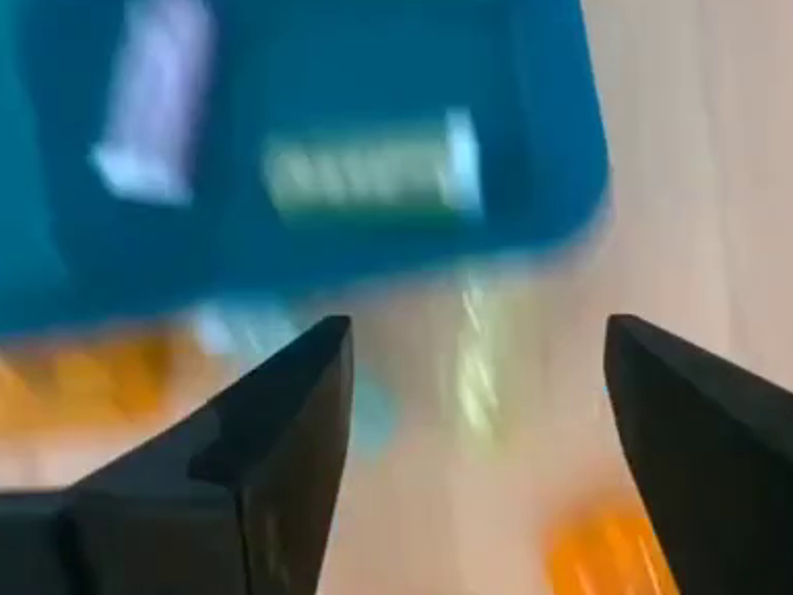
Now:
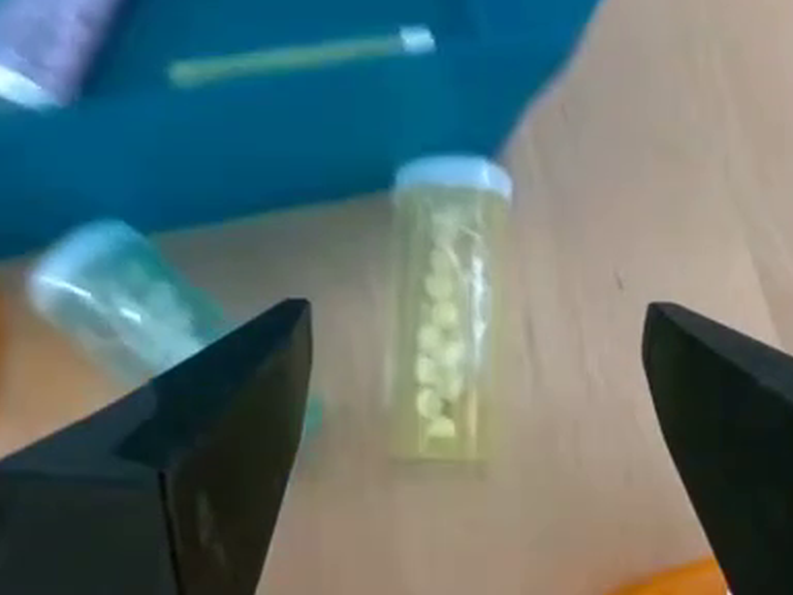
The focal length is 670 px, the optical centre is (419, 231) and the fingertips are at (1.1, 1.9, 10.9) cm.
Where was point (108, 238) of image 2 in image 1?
[238, 300]
